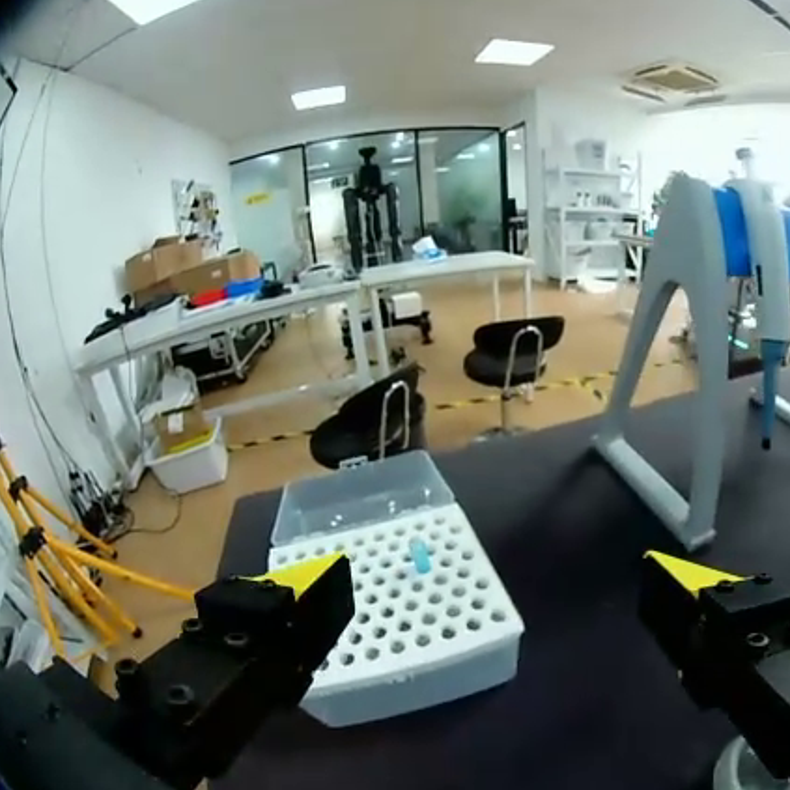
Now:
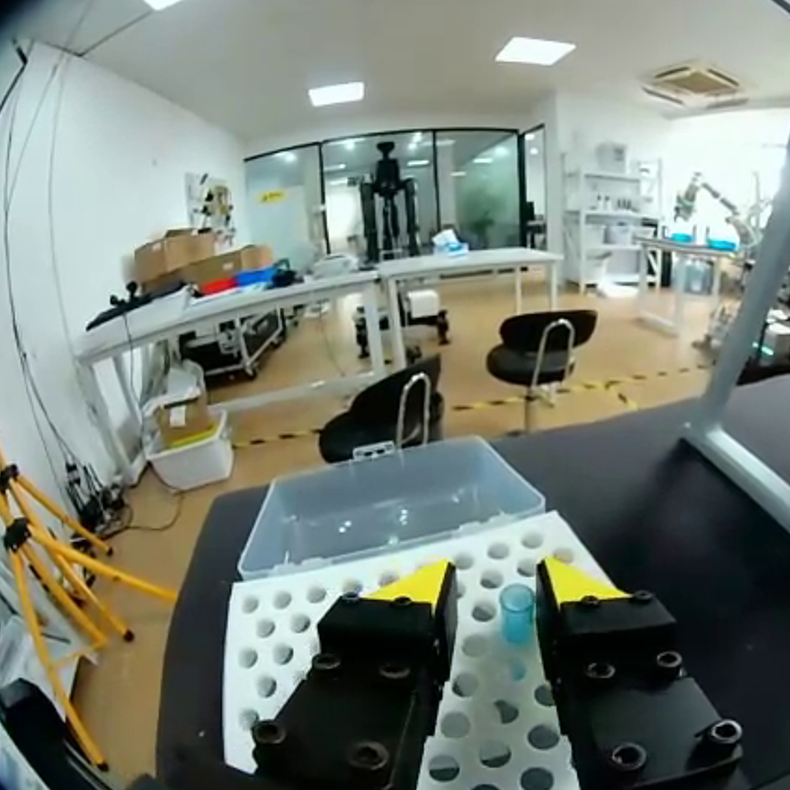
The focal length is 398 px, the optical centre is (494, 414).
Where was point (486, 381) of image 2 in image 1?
[464, 383]
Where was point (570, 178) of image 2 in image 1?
[550, 175]
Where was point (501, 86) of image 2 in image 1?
[481, 86]
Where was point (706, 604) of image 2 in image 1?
[579, 571]
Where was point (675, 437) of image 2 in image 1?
[586, 446]
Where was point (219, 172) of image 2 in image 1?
[205, 177]
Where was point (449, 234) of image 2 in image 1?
[428, 241]
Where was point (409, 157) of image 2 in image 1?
[393, 155]
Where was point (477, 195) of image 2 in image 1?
[459, 192]
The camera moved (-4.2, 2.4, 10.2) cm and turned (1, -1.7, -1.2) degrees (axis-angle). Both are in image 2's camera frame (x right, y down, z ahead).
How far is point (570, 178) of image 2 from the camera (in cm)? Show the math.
In image 1: (550, 175)
Lens distortion: too large to triangulate
Depth by eye: about 403.7 cm
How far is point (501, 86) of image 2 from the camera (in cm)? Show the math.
In image 1: (481, 86)
Lens distortion: too large to triangulate
Depth by eye: about 348.0 cm
